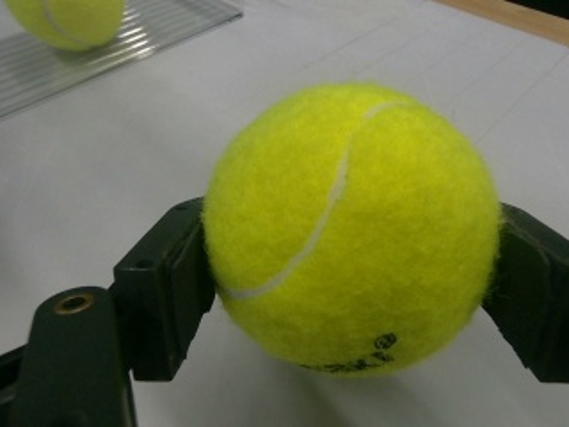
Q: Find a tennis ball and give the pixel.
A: 352,228
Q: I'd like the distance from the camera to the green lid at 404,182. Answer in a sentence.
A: No green lid in view, so I can't say.
